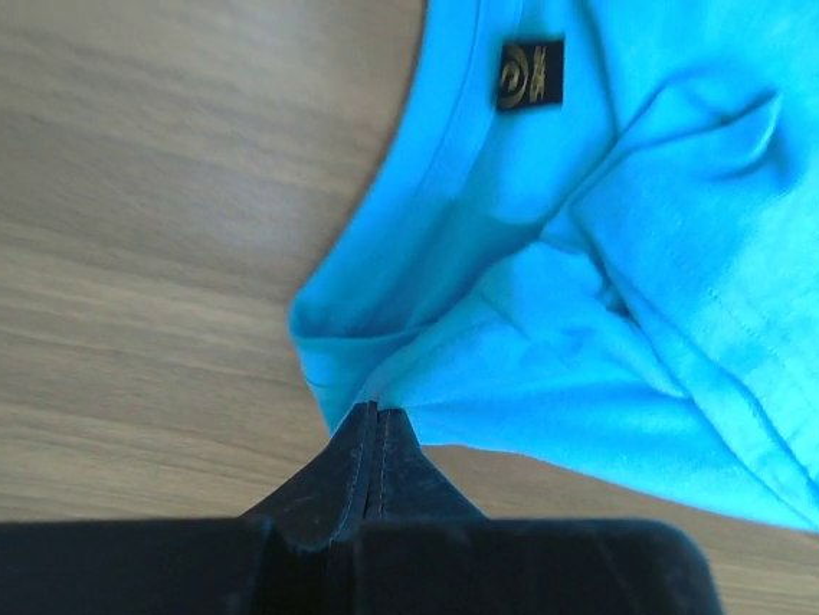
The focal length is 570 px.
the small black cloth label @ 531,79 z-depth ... 14 centimetres.
